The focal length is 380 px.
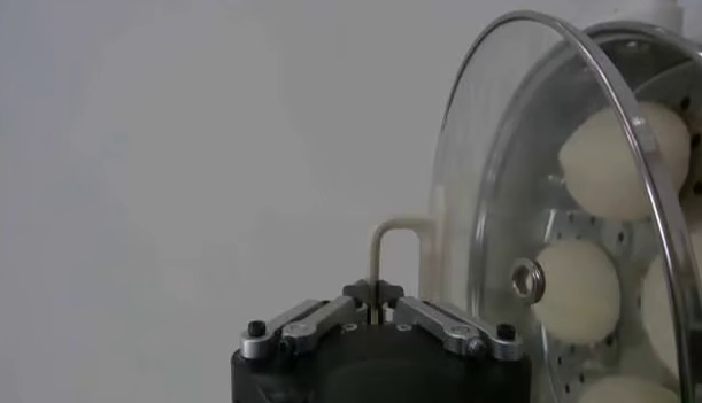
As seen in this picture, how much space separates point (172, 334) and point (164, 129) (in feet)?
0.94

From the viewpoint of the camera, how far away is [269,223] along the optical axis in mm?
518

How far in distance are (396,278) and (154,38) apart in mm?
461

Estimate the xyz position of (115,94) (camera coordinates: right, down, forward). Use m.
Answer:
(-0.319, -0.145, 0.506)

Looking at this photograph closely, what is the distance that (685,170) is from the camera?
0.21m

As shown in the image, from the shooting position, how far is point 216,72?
507mm

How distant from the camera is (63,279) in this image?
1.717 ft

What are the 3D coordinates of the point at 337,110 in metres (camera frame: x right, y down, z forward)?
(-0.019, -0.123, 0.511)

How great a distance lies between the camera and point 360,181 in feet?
1.69

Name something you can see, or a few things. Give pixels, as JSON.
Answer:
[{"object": "lid", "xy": [486, 217]}]

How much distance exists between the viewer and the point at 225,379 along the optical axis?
0.53m

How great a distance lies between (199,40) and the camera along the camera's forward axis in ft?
1.65

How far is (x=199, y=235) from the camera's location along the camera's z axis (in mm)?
519

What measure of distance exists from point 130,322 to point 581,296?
0.55 m

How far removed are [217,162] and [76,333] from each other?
1.040 feet
